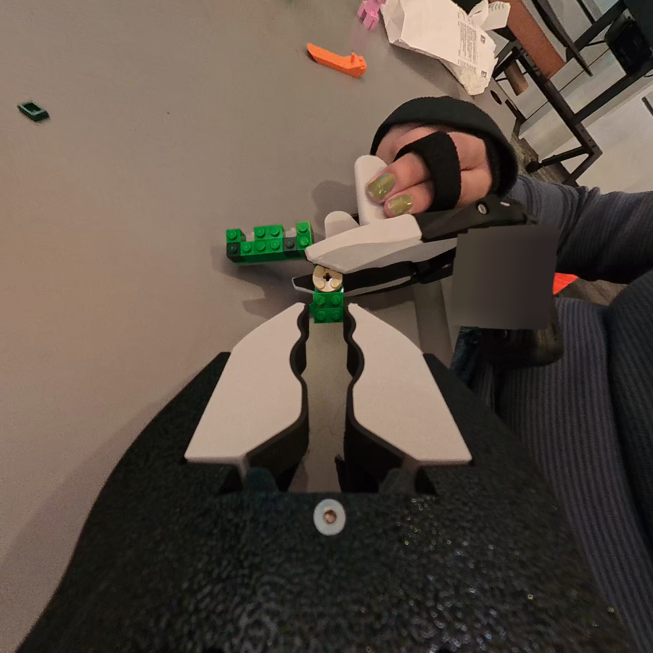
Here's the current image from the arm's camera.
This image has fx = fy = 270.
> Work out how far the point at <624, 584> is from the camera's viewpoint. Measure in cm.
14 cm
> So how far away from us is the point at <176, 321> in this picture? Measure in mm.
142 mm
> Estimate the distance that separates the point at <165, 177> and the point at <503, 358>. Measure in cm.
25 cm
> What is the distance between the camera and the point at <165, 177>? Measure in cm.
16 cm
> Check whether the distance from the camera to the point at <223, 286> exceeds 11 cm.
yep
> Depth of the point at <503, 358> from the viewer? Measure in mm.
190 mm
